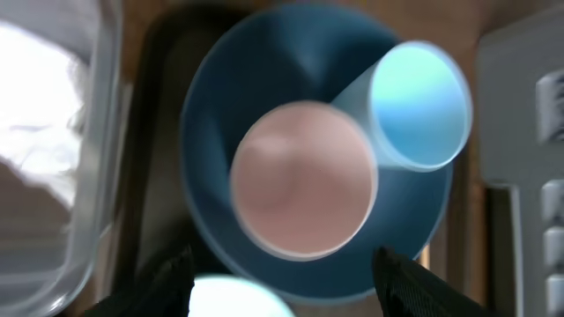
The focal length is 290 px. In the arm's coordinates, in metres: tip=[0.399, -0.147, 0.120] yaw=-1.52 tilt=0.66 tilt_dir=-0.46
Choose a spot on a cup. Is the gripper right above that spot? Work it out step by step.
Cup: at (406, 100)
Going straight down, the gripper lands at: (252, 241)
Gap right in the picture ≈ 0.115 m
Gap up in the picture ≈ 0.086 m
Picture right, in the arm's axes = (cos(yaw), sin(yaw)) = (cos(-1.52), sin(-1.52)) = (0.051, -0.999)
Picture up, in the arm's axes = (-sin(yaw), cos(yaw)) = (0.999, 0.051)
Move = gap right · picture right + gap up · picture up = 0.115 · (0.051, -0.999) + 0.086 · (0.999, 0.051) = (0.092, -0.110) m
Target = tip + move = (0.399, -0.147) + (0.092, -0.110) = (0.491, -0.257) m
Length of the move = √(0.092² + (-0.110)²) = 0.143 m
Lined up (within 0.02 m)? 0.143 ≥ 0.02, so no
